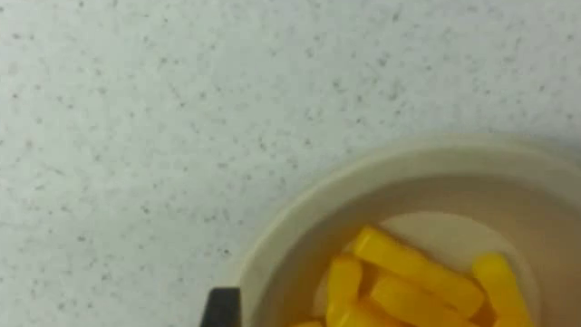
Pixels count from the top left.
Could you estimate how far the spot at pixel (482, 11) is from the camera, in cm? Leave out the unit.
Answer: 23.2
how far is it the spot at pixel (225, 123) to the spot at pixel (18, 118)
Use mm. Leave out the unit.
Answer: 73
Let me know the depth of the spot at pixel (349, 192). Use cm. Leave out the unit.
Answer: 20.5
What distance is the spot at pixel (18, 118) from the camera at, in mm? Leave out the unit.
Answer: 236
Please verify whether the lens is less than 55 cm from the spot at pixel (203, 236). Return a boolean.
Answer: true
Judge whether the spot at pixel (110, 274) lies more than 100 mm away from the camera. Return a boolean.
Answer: true
